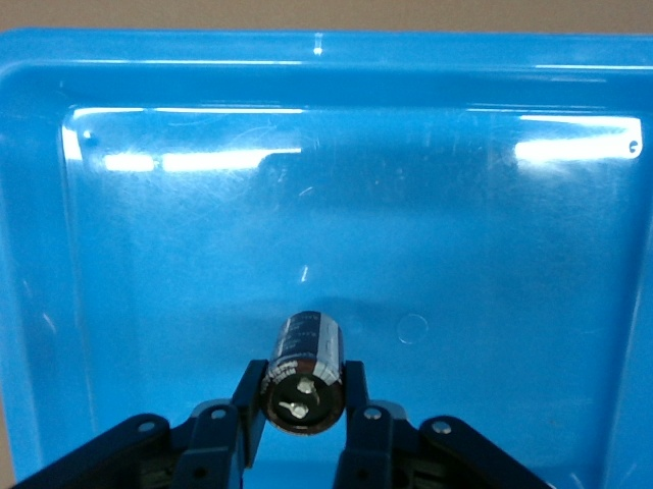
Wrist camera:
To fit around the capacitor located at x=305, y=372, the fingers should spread 25 millimeters.
